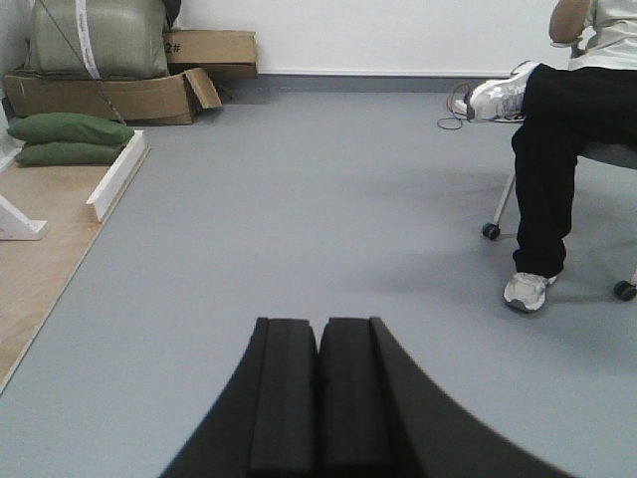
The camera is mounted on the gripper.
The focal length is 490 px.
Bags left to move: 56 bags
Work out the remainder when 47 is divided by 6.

The remainder is 5.

How far away from the viewer does the seated person near (562, 129) sit?

~4.2 feet

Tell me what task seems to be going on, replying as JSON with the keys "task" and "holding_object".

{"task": "unclear; the gripper is pointed over an empty stretch of floor", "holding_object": false}

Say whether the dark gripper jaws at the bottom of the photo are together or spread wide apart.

The jaws are close together, with only a thin gap between them.

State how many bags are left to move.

There are 56 bags left to move.

At what distance from the camera does the point at (408, 77) appear?

~10.0 feet

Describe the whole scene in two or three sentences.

A wide grey floor stretches towards a pale wall, with a dark gripper reaching in from the bottom of the view. On the left are cardboard boxes, a large greenish-grey bundle and two flat green bags on a wooden board. On the right, someone in black trousers and white shoes sits on a chair with casters, their head out of view.

